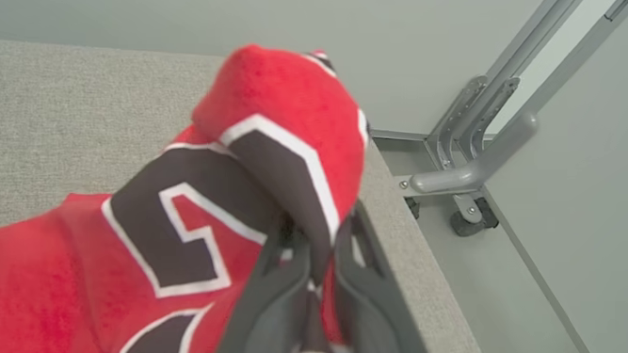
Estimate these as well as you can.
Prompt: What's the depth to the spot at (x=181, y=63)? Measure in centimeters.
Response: roughly 39.0 centimeters

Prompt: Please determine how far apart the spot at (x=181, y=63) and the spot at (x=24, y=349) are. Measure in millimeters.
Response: roughly 276 millimeters

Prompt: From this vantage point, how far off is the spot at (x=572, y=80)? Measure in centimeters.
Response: roughly 71.4 centimeters

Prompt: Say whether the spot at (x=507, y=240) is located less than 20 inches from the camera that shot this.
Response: nope

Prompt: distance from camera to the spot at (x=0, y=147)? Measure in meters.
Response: roughly 0.268 meters

